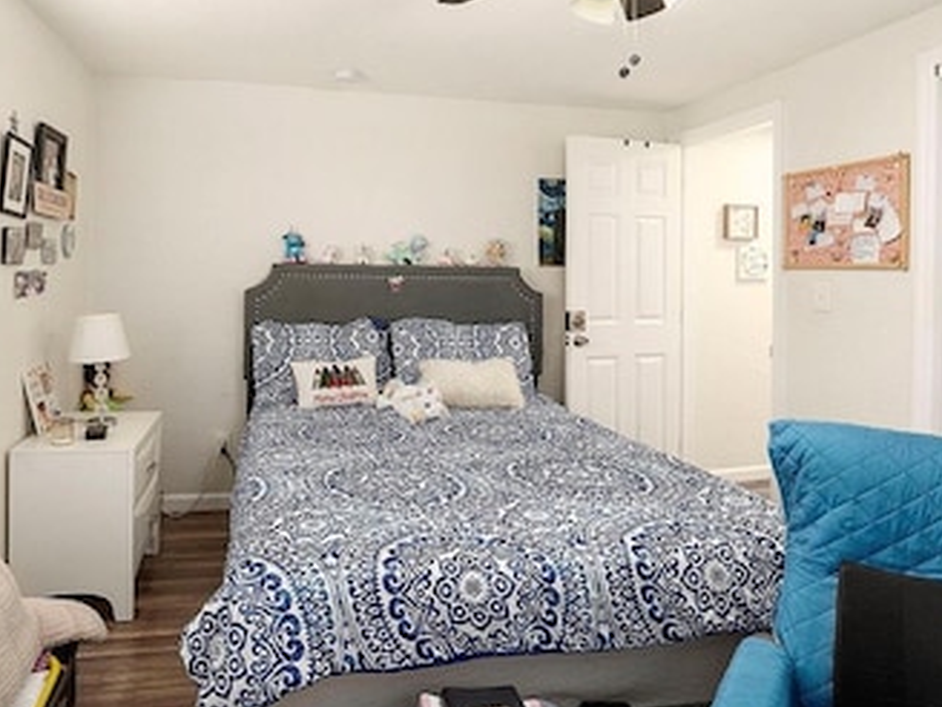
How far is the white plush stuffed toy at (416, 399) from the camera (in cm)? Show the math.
Opposite edges: (383, 386), (445, 416)
Actual size ≈ 32.3 cm
Size in the image = √((445 - 383)² + (416 - 386)²) = 69 px
Focal length ≈ 670 px
Distance from the camera = focal length · actual size / size in the image = 670 · 32.3 / 69 = 313.6 cm
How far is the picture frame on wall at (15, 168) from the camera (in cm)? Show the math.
Opposite edges: (18, 133), (12, 217)
Actual size ≈ 31.7 cm
Size in the image = √((18 - 12)² + (217 - 133)²) = 84 px
Distance from the camera = focal length · actual size / size in the image = 670 · 31.7 / 84 = 252.8 cm
